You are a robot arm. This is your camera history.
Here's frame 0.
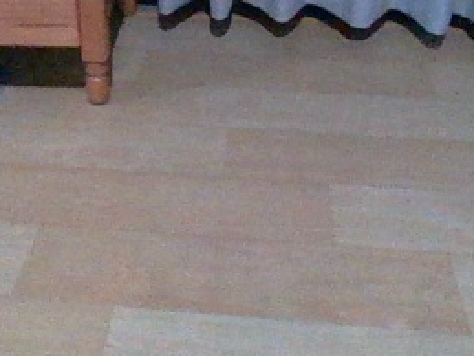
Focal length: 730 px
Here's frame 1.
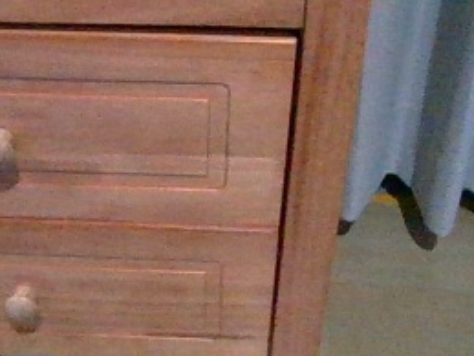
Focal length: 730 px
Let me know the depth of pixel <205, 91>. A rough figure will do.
465 millimeters

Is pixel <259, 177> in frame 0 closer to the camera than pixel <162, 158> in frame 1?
No

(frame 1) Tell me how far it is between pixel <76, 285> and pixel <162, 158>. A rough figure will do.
147 millimeters

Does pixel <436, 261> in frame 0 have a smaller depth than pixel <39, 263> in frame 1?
No

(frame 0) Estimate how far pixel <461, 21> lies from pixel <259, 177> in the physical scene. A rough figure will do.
690 millimeters

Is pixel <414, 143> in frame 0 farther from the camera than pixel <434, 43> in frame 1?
Yes

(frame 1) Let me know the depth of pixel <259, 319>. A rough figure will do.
601 millimeters

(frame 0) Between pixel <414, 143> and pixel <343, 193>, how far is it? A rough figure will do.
178 millimeters

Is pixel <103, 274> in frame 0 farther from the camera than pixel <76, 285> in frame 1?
Yes

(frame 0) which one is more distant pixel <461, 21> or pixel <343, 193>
Pixel <461, 21>

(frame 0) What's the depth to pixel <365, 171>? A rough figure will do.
1076 millimeters

